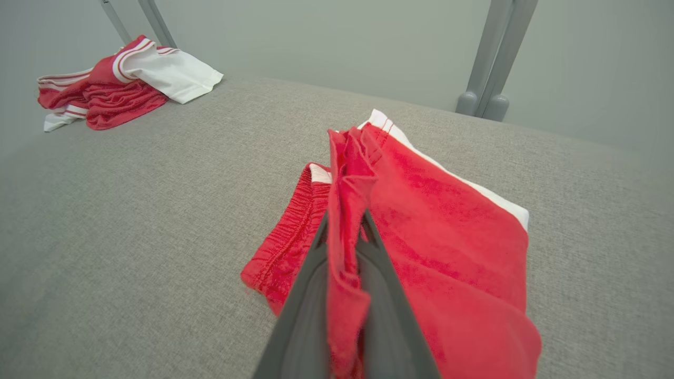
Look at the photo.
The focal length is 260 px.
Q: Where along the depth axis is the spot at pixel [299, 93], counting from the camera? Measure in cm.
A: Roughly 36.6 centimetres.
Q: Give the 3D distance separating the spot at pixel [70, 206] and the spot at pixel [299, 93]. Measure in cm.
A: Roughly 29.0 centimetres.
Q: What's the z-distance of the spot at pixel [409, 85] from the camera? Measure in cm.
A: Roughly 59.1 centimetres.
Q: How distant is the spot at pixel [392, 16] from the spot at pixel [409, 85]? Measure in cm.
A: Roughly 14.6 centimetres.
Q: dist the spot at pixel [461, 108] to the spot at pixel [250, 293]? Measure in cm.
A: Roughly 56.5 centimetres.
